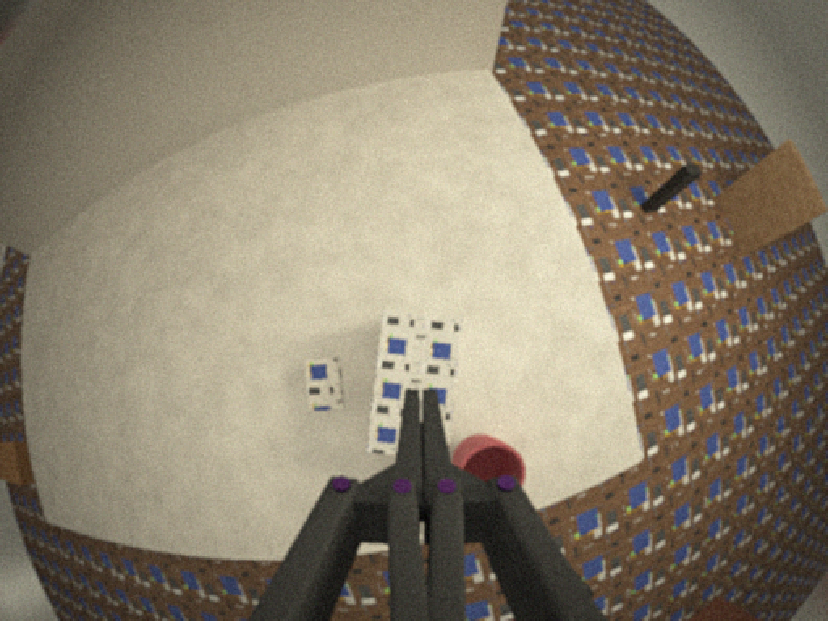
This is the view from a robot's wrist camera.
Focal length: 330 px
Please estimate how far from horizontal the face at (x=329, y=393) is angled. ~0 degrees
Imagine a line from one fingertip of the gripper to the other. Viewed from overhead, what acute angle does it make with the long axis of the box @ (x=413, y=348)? ~84 degrees
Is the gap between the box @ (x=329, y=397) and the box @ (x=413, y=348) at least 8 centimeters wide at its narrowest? no
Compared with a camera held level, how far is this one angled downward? ~78 degrees
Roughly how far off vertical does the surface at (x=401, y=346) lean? ~90 degrees
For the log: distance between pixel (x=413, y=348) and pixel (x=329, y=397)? ~16 centimeters
